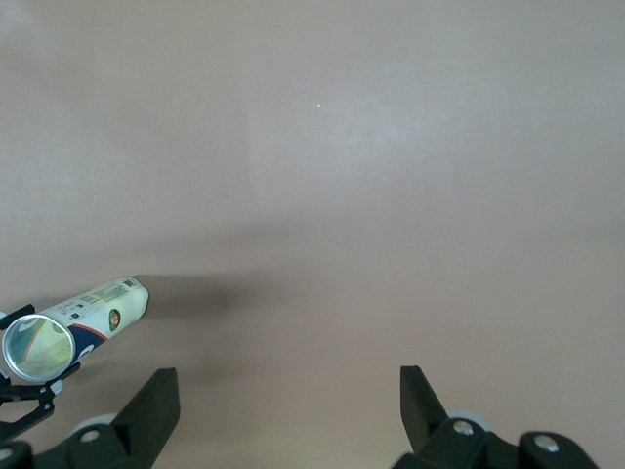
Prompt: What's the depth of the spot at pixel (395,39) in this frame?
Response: 560 mm

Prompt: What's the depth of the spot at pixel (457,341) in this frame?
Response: 634 mm

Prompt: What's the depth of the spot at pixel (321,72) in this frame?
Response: 566 mm

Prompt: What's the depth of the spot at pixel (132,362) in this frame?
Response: 630 mm

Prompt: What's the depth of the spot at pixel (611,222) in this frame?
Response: 607 mm

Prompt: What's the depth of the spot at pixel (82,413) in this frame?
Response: 643 mm

